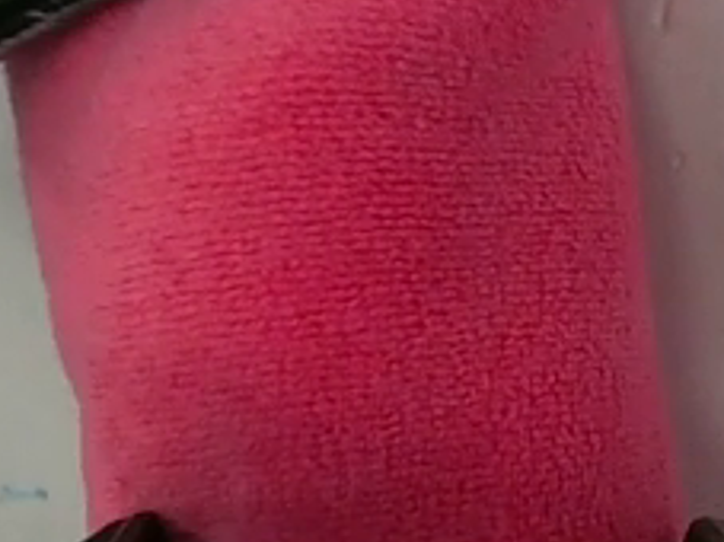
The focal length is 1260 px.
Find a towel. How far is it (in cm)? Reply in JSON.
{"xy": [333, 164], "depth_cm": 13.6}
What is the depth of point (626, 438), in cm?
14.0
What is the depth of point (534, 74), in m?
0.140
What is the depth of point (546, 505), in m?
0.135
